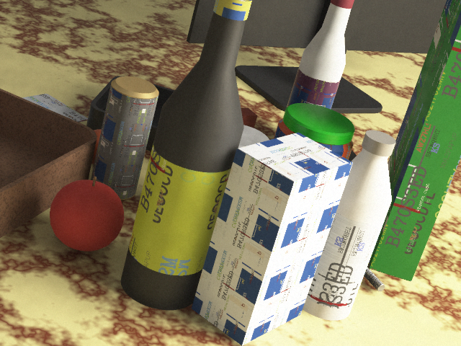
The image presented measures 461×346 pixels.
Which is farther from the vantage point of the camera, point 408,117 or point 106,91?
point 106,91

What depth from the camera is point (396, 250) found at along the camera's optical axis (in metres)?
1.031

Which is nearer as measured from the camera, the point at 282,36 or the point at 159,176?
the point at 159,176

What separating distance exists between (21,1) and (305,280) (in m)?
0.912

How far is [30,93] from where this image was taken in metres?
1.245

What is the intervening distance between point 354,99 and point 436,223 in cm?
38.6

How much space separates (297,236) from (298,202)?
43mm

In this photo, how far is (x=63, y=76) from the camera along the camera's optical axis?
52.37 inches

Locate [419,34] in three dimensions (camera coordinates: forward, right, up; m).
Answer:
(1.611, 0.332, 0.242)

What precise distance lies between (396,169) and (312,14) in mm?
456

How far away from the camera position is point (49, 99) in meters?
1.242

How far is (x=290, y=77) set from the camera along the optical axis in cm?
155.4

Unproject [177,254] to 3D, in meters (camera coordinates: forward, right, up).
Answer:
(0.845, -0.049, -0.075)

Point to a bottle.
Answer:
(188, 171)

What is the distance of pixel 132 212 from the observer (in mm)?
1024

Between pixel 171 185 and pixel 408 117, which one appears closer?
pixel 171 185

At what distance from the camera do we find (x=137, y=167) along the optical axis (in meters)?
1.026

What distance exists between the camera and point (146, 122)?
3.283 feet
